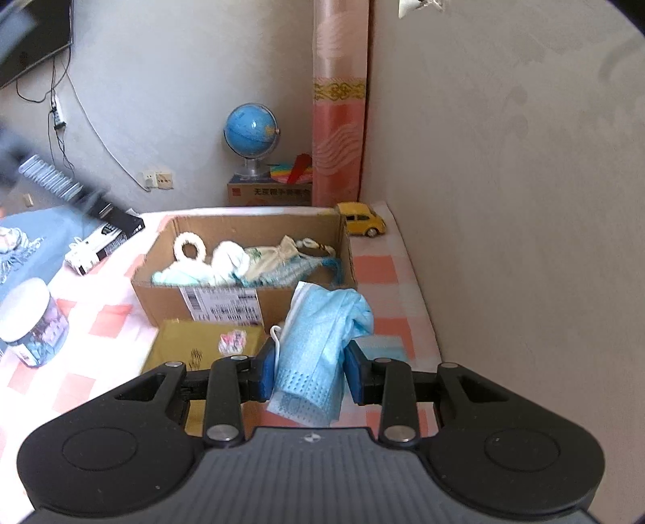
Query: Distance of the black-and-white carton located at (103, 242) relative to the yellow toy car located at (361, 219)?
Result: 17.2 in
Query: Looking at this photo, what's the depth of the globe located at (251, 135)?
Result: 39.2 in
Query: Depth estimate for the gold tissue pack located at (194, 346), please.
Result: 8.9 in
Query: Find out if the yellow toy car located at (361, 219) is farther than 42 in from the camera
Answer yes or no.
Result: no
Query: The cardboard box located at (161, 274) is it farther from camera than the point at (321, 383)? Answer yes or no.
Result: yes
